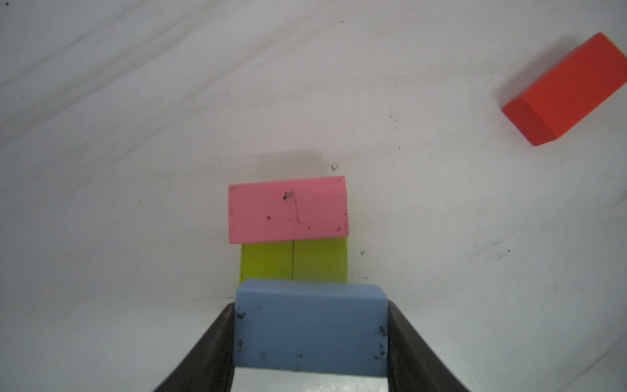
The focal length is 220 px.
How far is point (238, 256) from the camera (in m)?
0.139
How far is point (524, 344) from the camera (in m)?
0.122
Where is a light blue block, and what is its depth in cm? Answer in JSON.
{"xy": [310, 316], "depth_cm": 8.5}
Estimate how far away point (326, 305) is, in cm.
8.6
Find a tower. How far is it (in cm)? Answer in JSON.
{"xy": [292, 237], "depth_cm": 11.0}
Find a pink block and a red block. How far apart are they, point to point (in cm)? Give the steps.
Pink block: at (288, 210), depth ≈ 11.1 cm
Red block: at (566, 88), depth ≈ 12.3 cm
Gap in the image plane ≈ 16.7 cm
Depth gap = 12.3 - 11.1 = 1.2 cm
Distance = sqrt(gap in the image plane^2 + depth gap^2) = sqrt(16.7^2 + 1.2^2) = 16.7 cm
